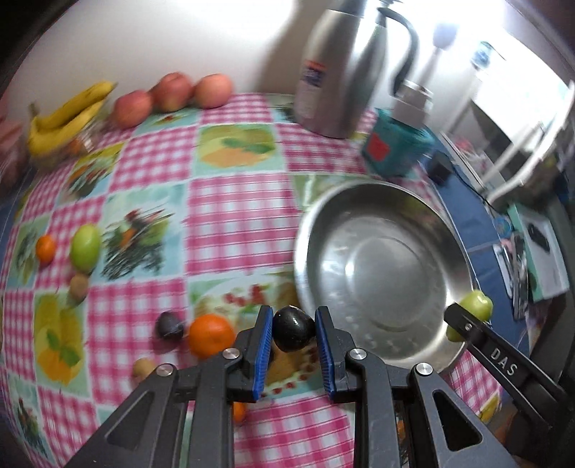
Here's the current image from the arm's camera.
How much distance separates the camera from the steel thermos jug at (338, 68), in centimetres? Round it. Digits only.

22

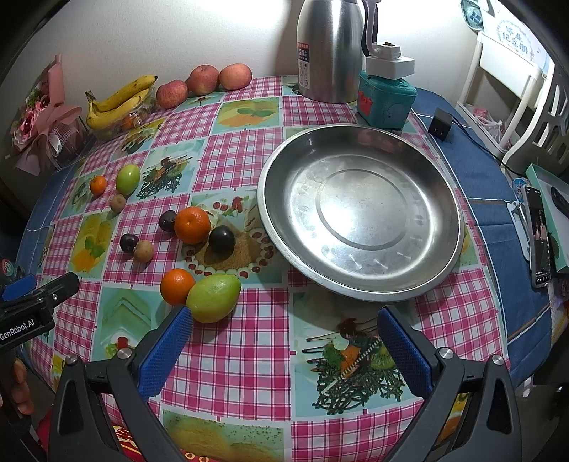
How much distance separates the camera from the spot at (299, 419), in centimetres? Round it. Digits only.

14

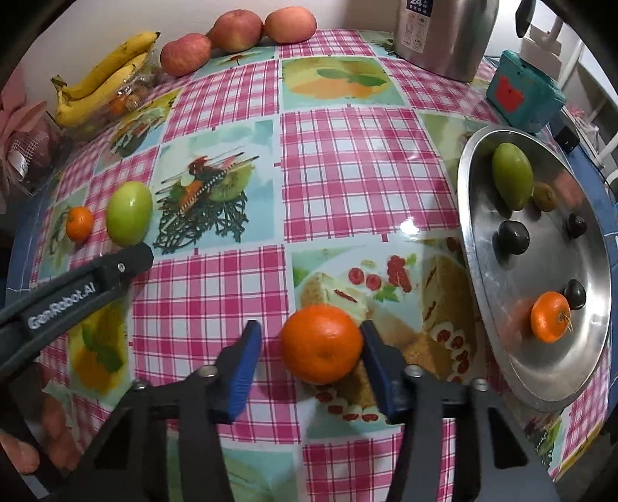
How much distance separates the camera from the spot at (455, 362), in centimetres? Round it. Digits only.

12

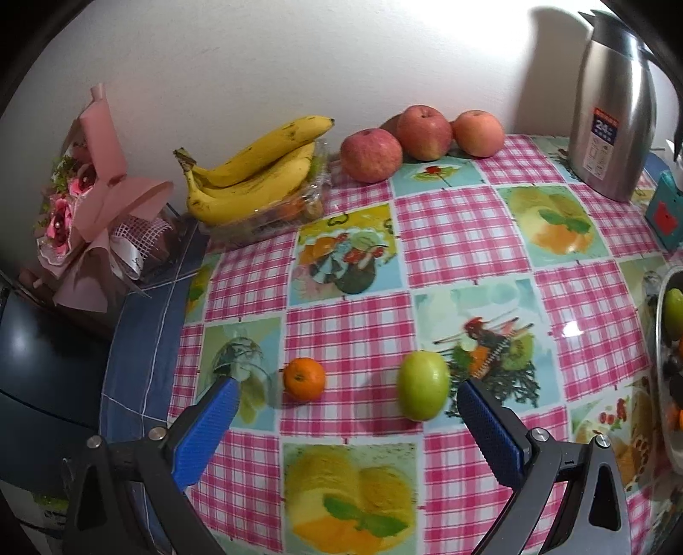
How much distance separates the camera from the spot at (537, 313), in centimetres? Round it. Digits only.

18

